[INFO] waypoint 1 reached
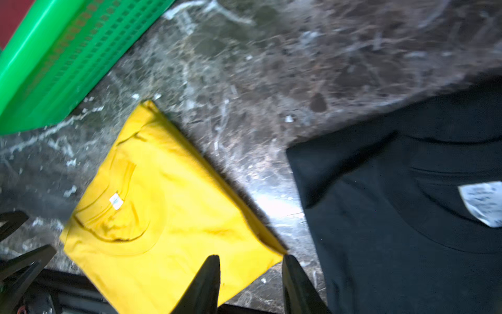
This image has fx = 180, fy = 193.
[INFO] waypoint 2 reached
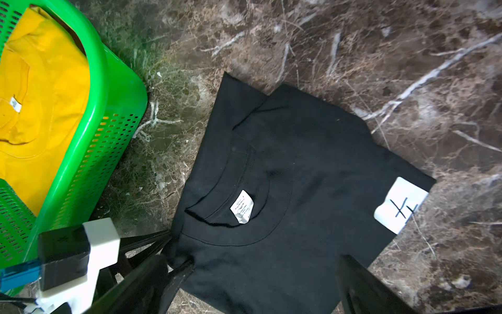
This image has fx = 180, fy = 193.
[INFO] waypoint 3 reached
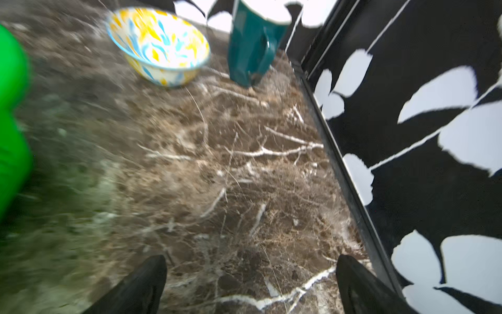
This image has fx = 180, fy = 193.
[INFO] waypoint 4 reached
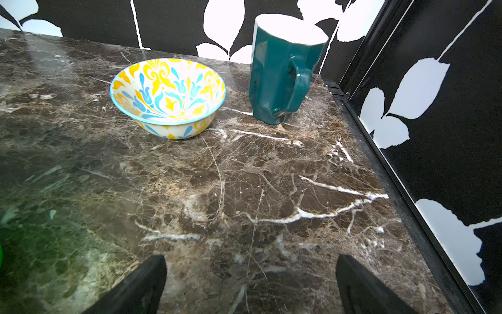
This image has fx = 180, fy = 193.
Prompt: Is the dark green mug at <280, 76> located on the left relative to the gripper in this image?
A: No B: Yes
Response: A

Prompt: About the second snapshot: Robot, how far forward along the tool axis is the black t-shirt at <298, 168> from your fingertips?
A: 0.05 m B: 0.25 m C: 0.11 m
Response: C

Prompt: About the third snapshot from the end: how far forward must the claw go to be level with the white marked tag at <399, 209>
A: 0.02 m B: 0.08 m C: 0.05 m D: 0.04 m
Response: B

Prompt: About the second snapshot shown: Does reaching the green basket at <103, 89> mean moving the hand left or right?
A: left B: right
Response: A

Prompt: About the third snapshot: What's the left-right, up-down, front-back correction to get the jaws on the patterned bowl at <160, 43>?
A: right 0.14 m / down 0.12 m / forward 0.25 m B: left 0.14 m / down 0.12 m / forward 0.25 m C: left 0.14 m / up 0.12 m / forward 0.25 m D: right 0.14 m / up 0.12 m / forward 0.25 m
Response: C

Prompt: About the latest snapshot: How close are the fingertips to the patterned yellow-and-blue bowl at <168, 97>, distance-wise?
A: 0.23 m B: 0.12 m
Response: A

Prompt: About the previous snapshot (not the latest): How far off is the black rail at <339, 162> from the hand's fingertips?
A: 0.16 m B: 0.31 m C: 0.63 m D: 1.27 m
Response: B

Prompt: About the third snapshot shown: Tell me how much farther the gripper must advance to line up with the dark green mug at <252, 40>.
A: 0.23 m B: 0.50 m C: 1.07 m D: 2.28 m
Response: A

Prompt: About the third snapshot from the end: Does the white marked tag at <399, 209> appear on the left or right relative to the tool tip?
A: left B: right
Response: B

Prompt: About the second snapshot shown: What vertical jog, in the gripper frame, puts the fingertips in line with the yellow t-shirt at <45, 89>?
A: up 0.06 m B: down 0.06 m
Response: A

